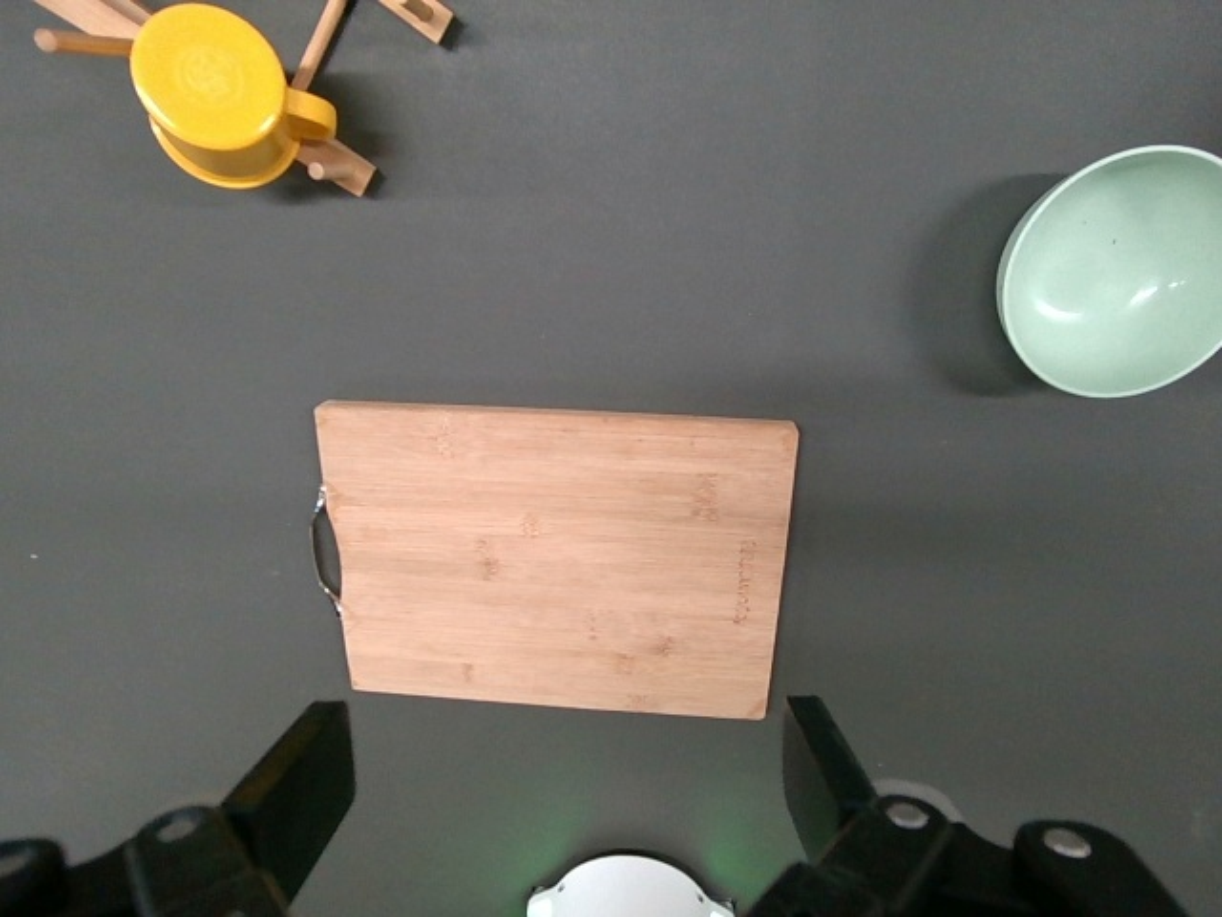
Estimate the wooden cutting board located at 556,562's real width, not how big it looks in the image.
roughly 325 mm
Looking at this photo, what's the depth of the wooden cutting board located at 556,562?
roughly 537 mm
